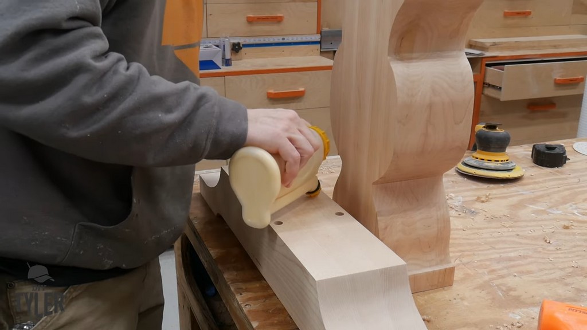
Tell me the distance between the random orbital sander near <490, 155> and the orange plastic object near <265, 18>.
I get 129.1 centimetres.
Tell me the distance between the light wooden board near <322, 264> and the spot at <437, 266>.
I get 26.2 centimetres.
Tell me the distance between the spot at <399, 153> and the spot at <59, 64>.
I get 63.9 centimetres.
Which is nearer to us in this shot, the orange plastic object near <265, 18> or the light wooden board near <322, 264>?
Closer: the light wooden board
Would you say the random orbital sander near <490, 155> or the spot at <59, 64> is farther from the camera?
My answer is the random orbital sander near <490, 155>.
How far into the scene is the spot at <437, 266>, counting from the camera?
Depth: 164.2 centimetres.
